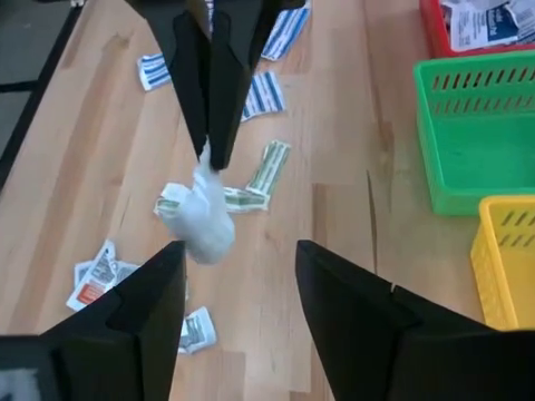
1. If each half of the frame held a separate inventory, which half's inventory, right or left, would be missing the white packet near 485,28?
Left.
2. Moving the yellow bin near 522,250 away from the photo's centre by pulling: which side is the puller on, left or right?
Right.
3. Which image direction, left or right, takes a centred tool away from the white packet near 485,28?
Left.
